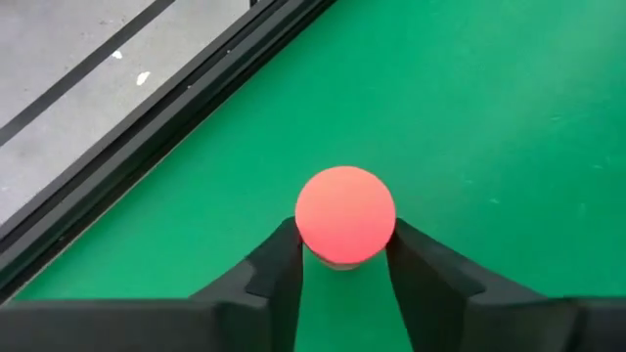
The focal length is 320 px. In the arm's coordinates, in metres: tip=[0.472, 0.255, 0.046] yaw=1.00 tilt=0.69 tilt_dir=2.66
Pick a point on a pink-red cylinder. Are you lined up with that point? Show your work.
Pink-red cylinder: at (344, 214)
Where the gripper would land if it went straight down: (344, 234)
Gap right in the picture ≈ 0.000 m
Gap up in the picture ≈ 0.002 m
Picture right, in the arm's axes = (cos(yaw), sin(yaw)) = (cos(1.00), sin(1.00)) = (0.540, 0.841)
Picture up, in the arm's axes = (-sin(yaw), cos(yaw)) = (-0.841, 0.540)
Move = gap right * picture right + gap up * picture up = 0.000 * (0.540, 0.841) + 0.002 * (-0.841, 0.540) = (-0.002, 0.001) m
Target = tip + move = (0.472, 0.255) + (-0.002, 0.001) = (0.470, 0.256) m
Distance to move = sqrt((-0.002)^2 + 0.001^2) = 0.002 m
Lined up (within 0.02 m)? 0.002 < 0.02, so yes
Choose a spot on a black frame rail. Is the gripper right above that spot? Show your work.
Black frame rail: at (148, 128)
Where the gripper would land if it went straight down: (344, 234)
Gap right in the picture ≈ -0.095 m
Gap up in the picture ≈ 0.058 m
Picture right, in the arm's axes = (cos(yaw), sin(yaw)) = (cos(1.00), sin(1.00)) = (0.540, 0.841)
Picture up, in the arm's axes = (-sin(yaw), cos(yaw)) = (-0.841, 0.540)
Move = gap right * picture right + gap up * picture up = -0.095 * (0.540, 0.841) + 0.058 * (-0.841, 0.540) = (-0.100, -0.049) m
Target = tip + move = (0.472, 0.255) + (-0.100, -0.049) = (0.372, 0.206) m
Distance to move = sqrt((-0.100)^2 + (-0.049)^2) = 0.111 m
Lined up (within 0.02 m)? 0.111 >= 0.02, so no
